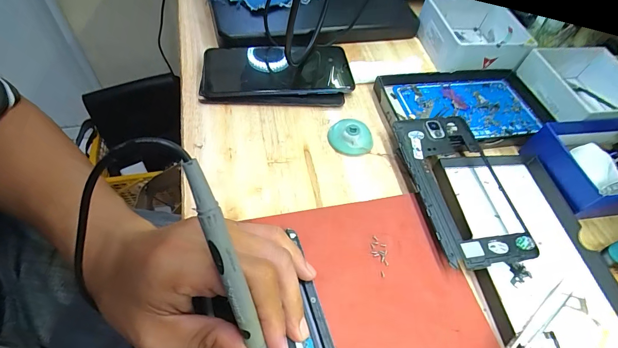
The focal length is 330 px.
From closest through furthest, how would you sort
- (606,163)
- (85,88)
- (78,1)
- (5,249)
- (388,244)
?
1. (388,244)
2. (606,163)
3. (5,249)
4. (78,1)
5. (85,88)

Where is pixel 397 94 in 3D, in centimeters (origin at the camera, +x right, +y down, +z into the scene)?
(9.6, -8.6, 35.9)

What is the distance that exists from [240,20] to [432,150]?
309 millimetres

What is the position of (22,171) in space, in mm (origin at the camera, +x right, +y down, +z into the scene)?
(-216, -2, 249)

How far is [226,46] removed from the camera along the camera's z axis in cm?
38.1

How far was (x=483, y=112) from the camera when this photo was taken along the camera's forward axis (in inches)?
13.93

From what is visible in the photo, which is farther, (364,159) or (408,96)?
(408,96)

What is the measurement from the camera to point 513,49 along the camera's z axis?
37.1cm

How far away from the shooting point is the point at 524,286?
0.835 feet

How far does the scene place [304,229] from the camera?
0.823ft

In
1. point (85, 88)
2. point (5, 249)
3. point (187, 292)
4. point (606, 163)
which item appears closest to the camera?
point (187, 292)

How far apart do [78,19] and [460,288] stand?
1111 mm

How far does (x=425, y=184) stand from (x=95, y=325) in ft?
1.21

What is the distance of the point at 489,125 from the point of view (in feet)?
1.13

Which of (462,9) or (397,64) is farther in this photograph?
(462,9)

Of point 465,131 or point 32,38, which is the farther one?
point 32,38

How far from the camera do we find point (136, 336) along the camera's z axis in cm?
16.7

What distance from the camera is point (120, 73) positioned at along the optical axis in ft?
3.09

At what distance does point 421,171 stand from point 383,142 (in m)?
0.06

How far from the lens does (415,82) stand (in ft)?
1.22

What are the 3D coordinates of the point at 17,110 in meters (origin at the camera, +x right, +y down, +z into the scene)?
(-0.257, -0.056, 0.292)

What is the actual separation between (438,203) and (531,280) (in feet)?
0.30
